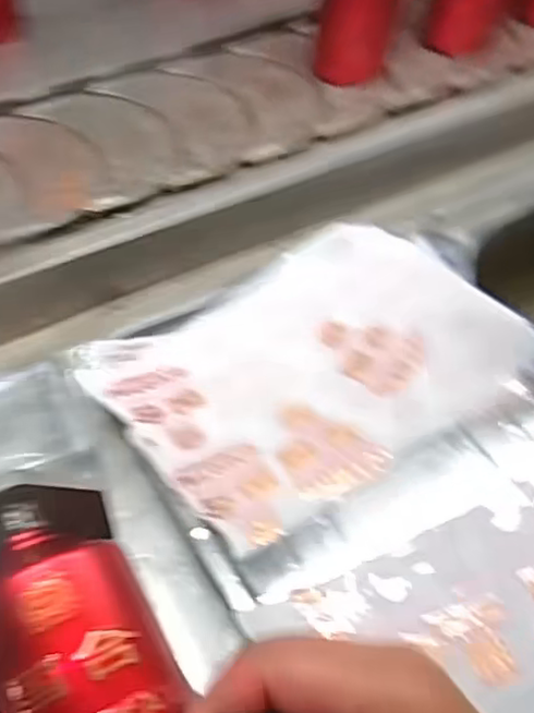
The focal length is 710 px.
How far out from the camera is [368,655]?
0.712ft

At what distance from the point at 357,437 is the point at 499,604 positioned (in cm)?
13.9

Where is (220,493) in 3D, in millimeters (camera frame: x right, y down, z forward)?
(-31, 90, 459)

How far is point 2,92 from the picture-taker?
701 mm

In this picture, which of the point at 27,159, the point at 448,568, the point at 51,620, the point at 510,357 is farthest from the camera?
the point at 27,159

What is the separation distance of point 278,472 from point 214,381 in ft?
0.294

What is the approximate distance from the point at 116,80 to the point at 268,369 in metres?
0.367

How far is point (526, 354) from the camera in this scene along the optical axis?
0.547m

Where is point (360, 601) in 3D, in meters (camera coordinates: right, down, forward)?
(0.055, 0.147, 0.425)

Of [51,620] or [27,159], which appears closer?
[51,620]

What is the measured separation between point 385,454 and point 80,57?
1.694ft

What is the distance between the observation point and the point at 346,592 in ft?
1.403

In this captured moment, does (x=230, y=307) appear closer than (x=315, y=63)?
Yes

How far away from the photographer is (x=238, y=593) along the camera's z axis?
40.4 cm

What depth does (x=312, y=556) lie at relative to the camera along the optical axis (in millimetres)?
442

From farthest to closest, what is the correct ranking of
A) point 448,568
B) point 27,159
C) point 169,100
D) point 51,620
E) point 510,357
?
point 169,100, point 27,159, point 510,357, point 448,568, point 51,620

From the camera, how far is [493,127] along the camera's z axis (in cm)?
73.7

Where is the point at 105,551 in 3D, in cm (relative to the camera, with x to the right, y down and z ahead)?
(-7.4, 9.0, 31.2)

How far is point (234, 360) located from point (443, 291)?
0.540 ft

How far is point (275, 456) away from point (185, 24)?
20.16 inches

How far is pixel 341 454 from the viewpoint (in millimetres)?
499

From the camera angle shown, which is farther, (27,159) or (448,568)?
(27,159)

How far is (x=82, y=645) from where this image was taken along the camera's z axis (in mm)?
265
